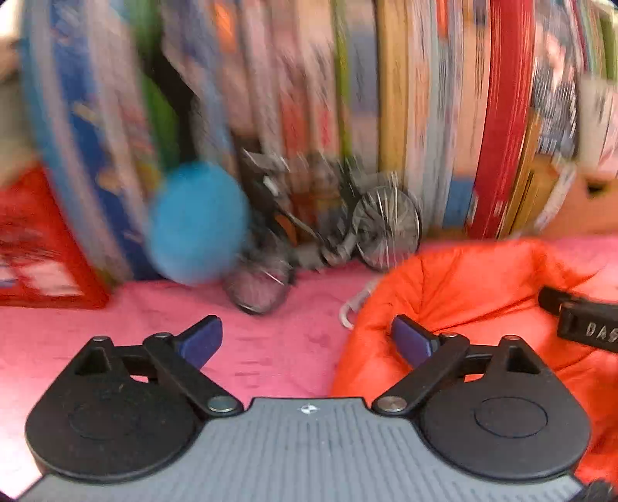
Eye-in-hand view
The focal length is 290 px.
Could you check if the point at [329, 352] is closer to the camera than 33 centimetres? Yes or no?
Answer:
Yes
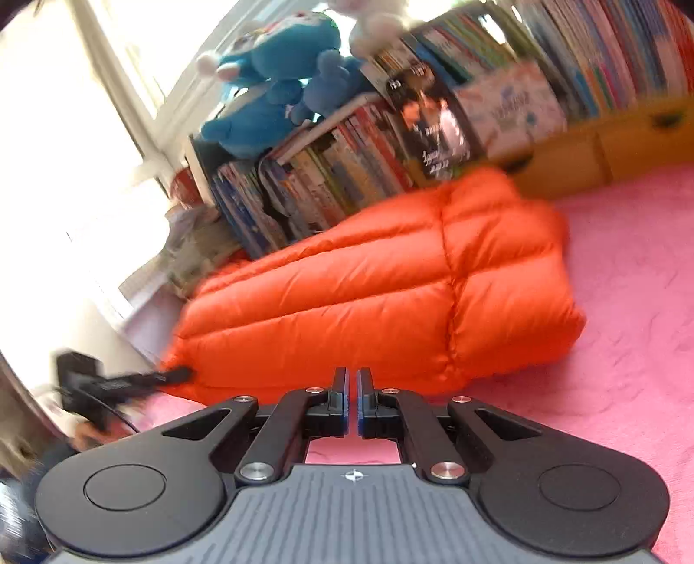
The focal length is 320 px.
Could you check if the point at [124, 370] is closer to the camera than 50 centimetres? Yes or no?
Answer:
No
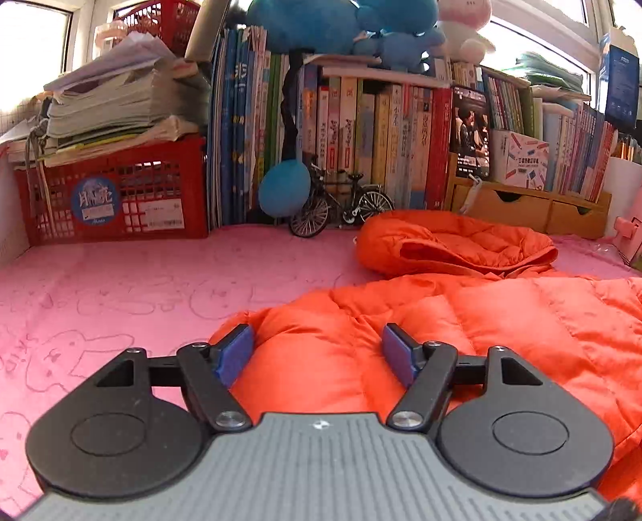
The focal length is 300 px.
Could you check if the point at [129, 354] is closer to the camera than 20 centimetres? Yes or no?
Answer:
Yes
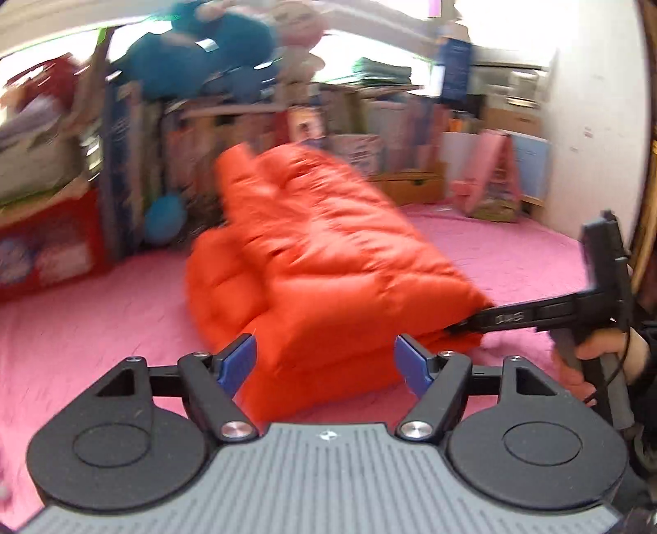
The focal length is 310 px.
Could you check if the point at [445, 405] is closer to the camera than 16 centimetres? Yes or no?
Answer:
Yes
